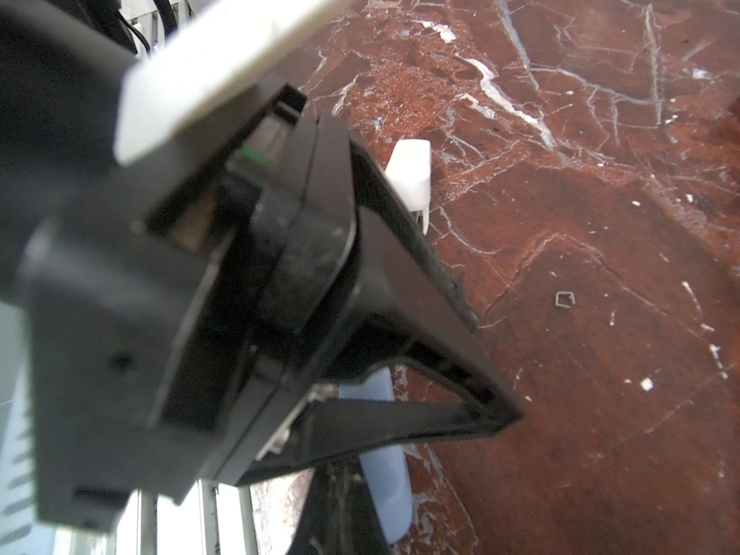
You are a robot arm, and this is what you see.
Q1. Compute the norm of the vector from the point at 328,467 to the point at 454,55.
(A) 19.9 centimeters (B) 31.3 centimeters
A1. B

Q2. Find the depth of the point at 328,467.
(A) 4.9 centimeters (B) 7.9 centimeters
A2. B

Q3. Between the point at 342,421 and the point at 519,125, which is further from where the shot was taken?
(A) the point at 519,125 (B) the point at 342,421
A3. A

